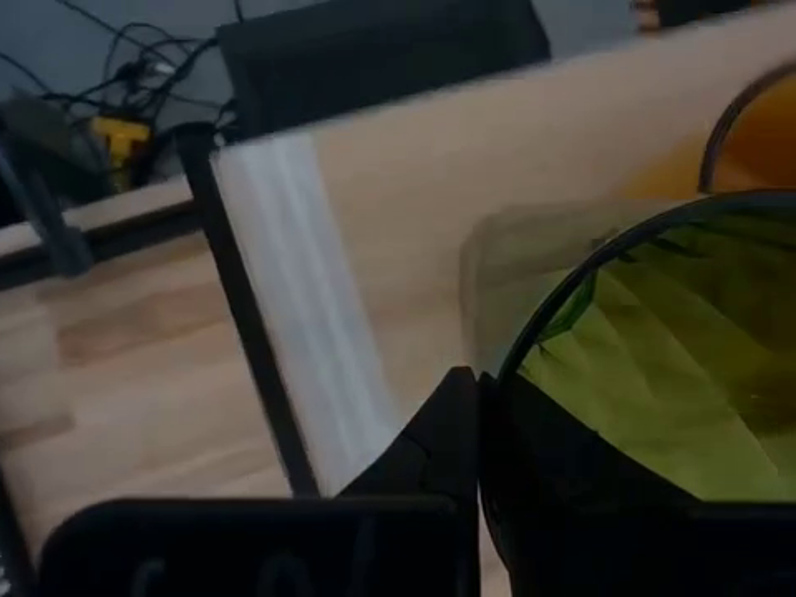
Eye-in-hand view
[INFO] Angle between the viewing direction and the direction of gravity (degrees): 3°
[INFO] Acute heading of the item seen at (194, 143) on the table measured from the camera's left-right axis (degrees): 75°
